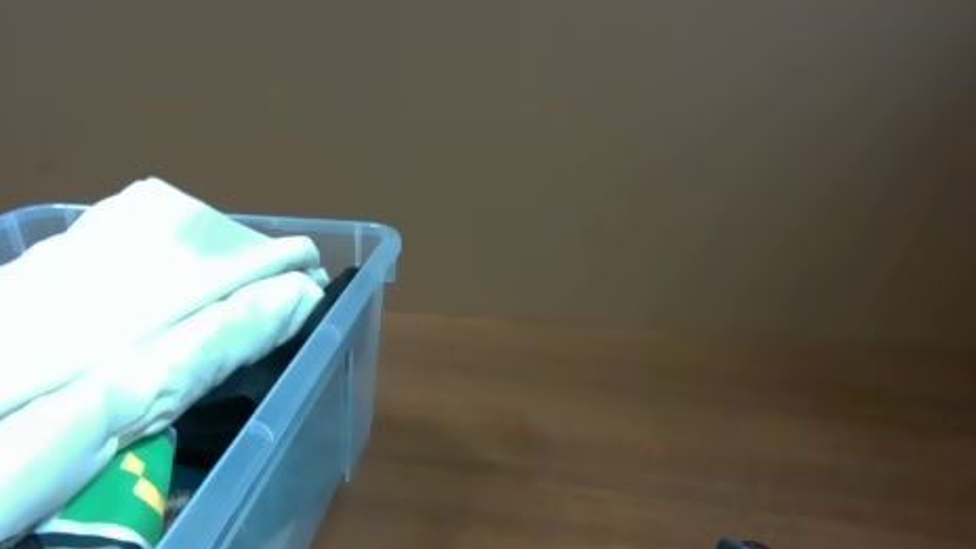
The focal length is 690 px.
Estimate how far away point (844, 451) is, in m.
0.44
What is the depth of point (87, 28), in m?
0.57
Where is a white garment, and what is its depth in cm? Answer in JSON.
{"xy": [5, 478], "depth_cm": 23.9}
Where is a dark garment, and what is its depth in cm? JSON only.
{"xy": [209, 425], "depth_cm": 31.7}
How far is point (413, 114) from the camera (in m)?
0.56
